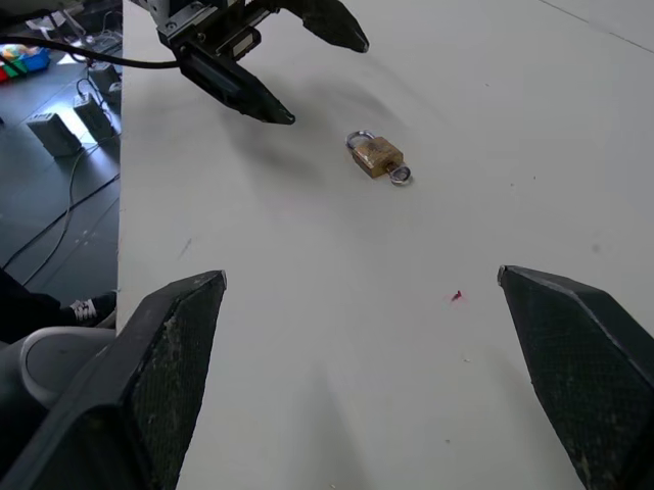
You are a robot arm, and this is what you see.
Next, the distance between the surface at column 323, row 130 and the surface at column 213, row 317.
213mm
Is the surface at column 323, row 130 at a shallower depth than the surface at column 153, row 319?
no
How much distance separates the camera from the surface at column 121, row 285?
224mm
